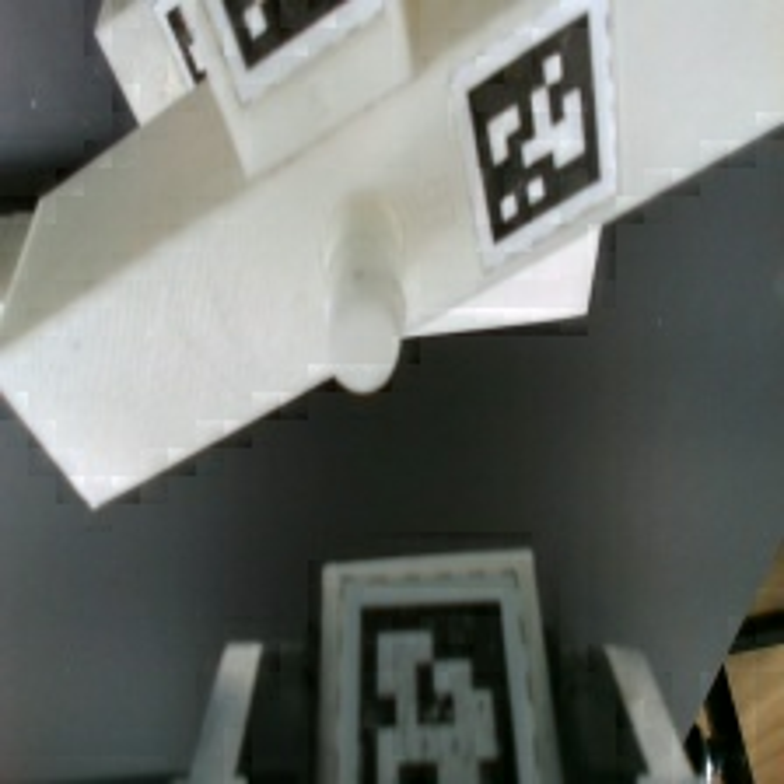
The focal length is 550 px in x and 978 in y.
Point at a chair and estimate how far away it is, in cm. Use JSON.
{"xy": [246, 264], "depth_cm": 10.2}
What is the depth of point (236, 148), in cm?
9.3
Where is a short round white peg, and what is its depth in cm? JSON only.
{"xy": [362, 299], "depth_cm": 8.9}
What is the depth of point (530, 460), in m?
0.298
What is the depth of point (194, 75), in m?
0.162
